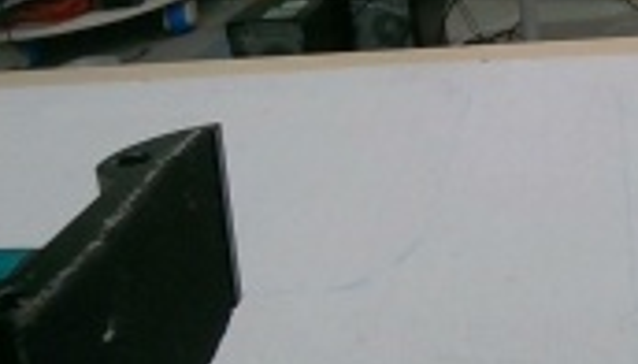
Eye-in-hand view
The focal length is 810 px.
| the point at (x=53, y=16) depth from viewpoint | 293.3 cm |
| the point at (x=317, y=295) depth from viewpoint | 26.5 cm |
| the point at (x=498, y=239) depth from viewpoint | 27.0 cm |
